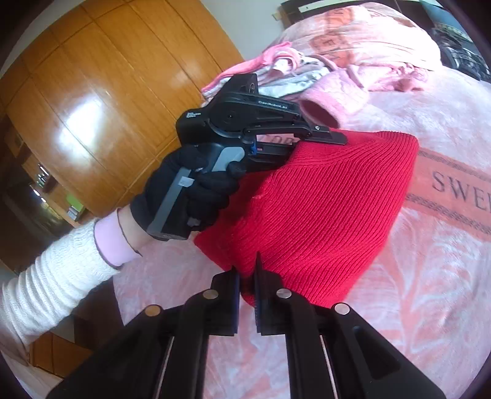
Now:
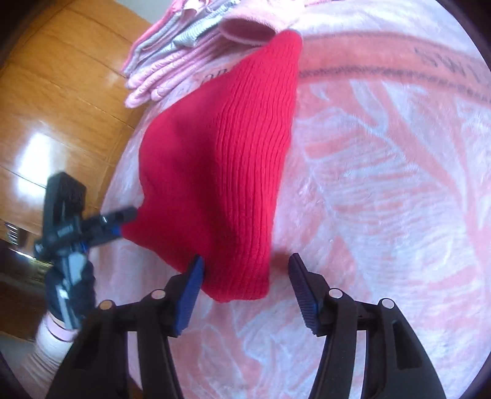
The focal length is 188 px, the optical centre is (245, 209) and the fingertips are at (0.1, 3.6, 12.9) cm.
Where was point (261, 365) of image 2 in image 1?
[257, 350]
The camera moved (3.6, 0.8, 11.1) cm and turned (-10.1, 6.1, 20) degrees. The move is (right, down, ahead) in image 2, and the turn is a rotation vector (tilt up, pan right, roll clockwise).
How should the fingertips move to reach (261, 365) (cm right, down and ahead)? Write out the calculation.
Same point in image 1: (257, 350)
Lens distortion: significant, but it mostly cancels in the depth
With the camera's turn undone = (257, 350) rotated by (10.1, -6.1, -20) degrees = (274, 295)
Disparity in y = 295 - 365 = -70 px
Pixels from centre = 295 - 209 = 86 px
Depth = (focal length * move down - pixels from centre * move ahead) / disparity = (188 * 0.8 - 86 * 11.1) / (-70) = (150.4 - 954.6) / (-70) = -804.2 / (-70) = 11.5 cm
Right of the camera ~ 1.3 cm
Down from the camera ~ 12.9 cm
Offset = (right, down, depth) - fingertips = (1.3, 12.9, 11.5) - (0.1, 3.6, 12.9) = (1.2, 9.3, -1.4) cm
Between the fingers? no
